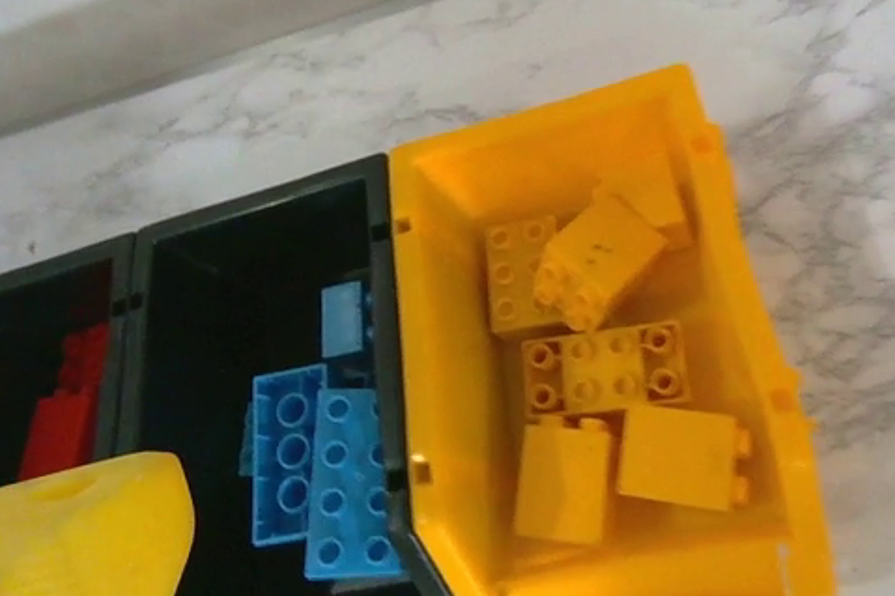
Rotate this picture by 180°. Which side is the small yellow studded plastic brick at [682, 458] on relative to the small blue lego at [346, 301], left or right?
Left.
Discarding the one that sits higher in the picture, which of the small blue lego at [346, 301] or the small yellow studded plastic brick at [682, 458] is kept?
The small yellow studded plastic brick.
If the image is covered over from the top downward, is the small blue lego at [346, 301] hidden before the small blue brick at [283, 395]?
Yes.
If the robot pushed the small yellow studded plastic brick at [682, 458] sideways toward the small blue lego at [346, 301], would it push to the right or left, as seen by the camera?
Left.
